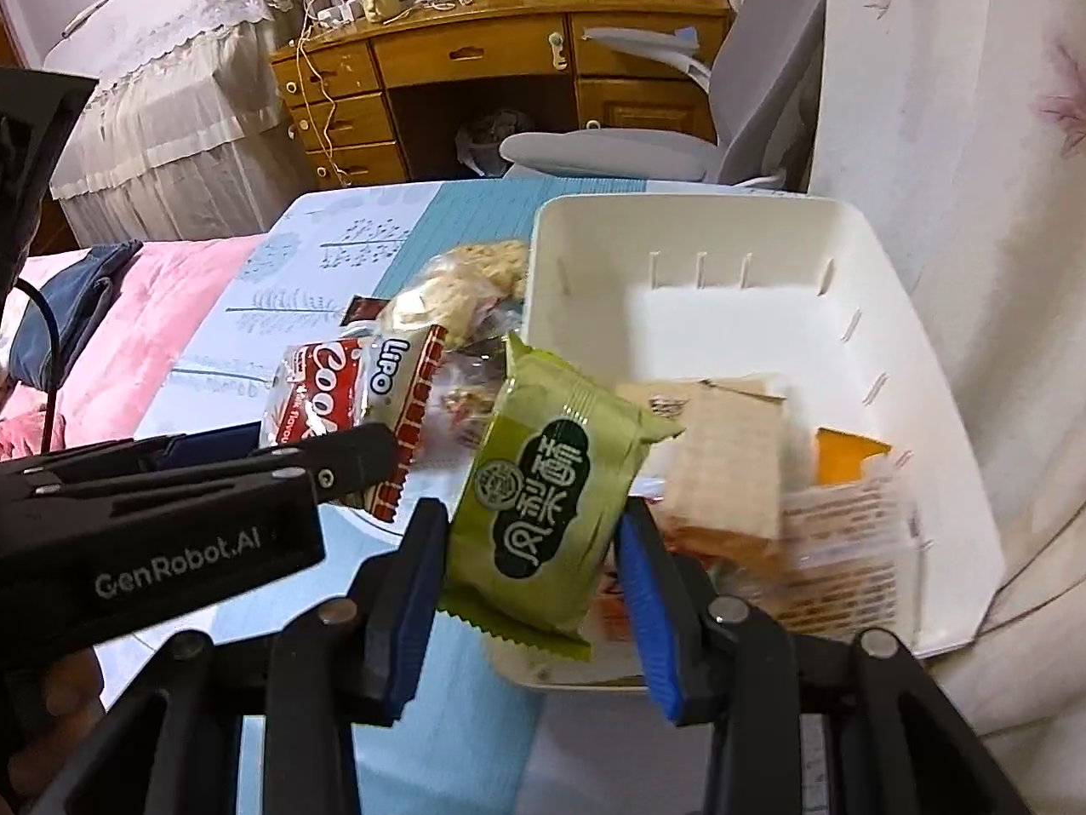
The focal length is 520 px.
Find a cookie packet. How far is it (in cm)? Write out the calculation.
Position in the image: (563, 448)
Endpoints: (492, 635), (594, 382)
Apparent size = √((594 - 492)² + (635 - 382)²) = 273 px
Real size ≈ 6.5 cm
Depth = focal length · real size / apparent size = 520 · 6.5 / 273 = 12.4 cm
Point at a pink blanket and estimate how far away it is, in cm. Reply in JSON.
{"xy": [171, 283], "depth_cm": 78.6}
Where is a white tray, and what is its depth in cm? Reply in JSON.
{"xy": [644, 286], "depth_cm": 40.9}
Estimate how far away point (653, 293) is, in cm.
40.6
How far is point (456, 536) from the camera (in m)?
0.115
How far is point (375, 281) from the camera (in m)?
0.473
